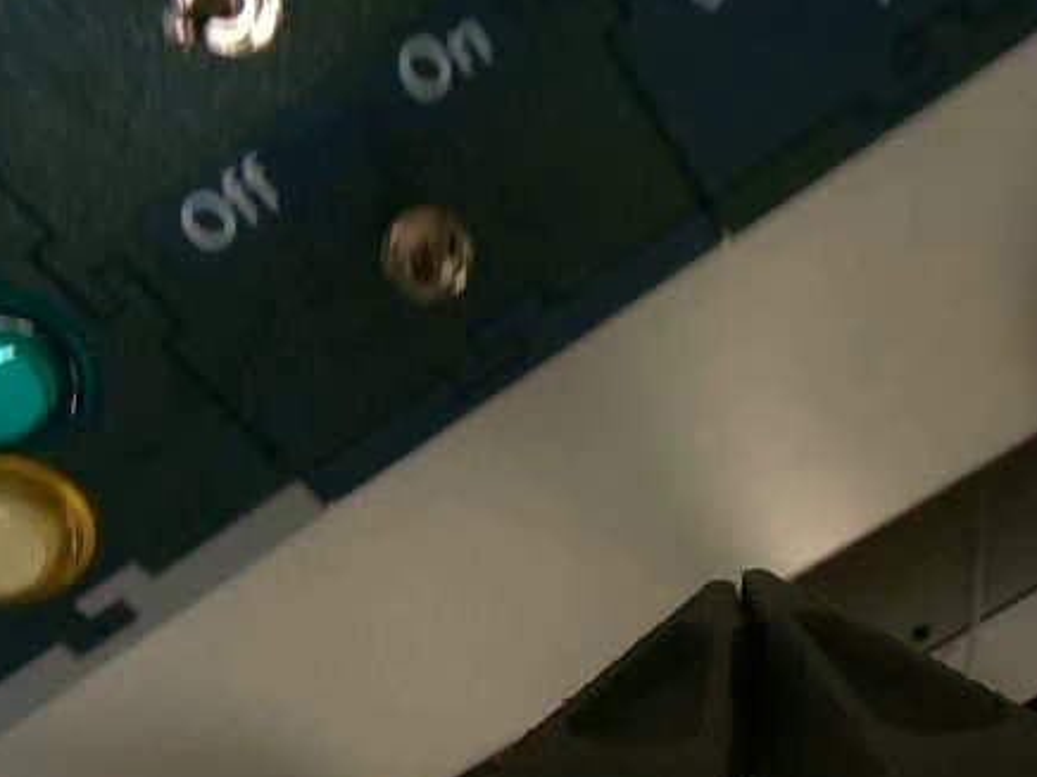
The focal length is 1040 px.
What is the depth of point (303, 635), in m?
0.322
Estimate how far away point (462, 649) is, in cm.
34.2
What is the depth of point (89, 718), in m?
0.315
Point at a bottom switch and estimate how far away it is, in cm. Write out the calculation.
Position in the image: (426, 255)
Edge pixels: (428, 205), (428, 302)
Span in the image = 302 - 205 = 97 px
Physical span: about 1.8 cm
Depth = focal length * physical span / span in the image = 1040 * 1.8 / 97 = 19.3 cm
